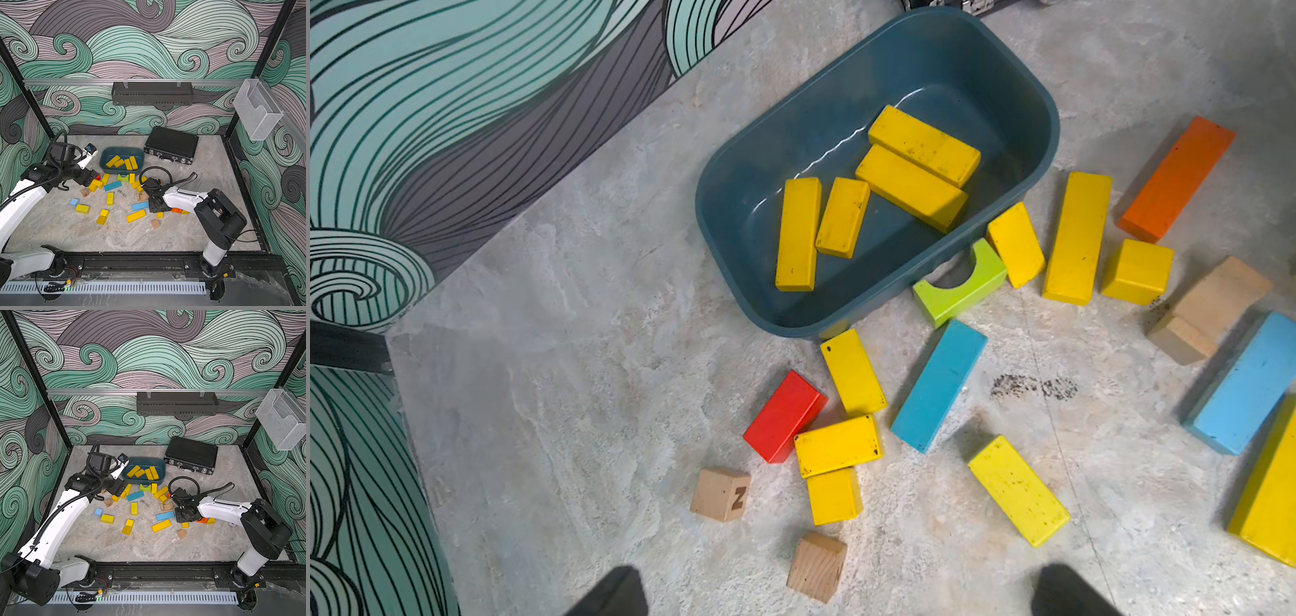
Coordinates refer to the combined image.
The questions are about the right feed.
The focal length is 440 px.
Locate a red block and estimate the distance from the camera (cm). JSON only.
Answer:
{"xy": [783, 414], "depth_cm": 31.5}

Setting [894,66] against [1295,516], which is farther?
[894,66]

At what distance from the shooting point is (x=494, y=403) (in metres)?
0.435

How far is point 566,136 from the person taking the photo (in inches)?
18.96

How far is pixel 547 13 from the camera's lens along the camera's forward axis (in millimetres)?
407

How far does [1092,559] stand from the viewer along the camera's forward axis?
0.258 metres

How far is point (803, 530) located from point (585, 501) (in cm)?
19.0

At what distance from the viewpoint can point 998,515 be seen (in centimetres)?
28.0

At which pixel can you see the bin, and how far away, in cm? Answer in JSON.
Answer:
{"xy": [829, 106], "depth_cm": 36.1}

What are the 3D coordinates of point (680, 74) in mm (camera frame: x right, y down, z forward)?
(-128, -231, 494)

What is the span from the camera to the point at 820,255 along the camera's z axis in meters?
0.368

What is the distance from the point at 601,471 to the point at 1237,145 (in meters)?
0.538

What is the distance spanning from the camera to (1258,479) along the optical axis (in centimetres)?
23.5

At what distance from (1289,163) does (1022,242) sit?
0.187 m

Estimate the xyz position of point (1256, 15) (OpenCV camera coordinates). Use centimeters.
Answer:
(34.0, -20.4, 31.0)

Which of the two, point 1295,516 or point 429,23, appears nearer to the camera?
point 1295,516

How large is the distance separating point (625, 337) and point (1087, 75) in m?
0.436

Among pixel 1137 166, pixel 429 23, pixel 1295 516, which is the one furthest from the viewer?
pixel 429 23

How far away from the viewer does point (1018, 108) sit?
1.009 ft
